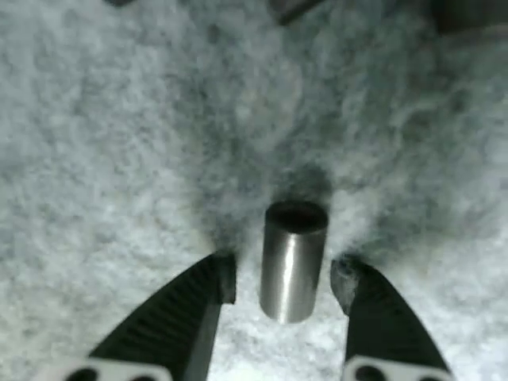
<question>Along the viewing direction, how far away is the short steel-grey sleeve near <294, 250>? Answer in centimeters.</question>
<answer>10.7 centimeters.</answer>
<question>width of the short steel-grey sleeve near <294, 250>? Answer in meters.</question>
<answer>0.019 meters.</answer>
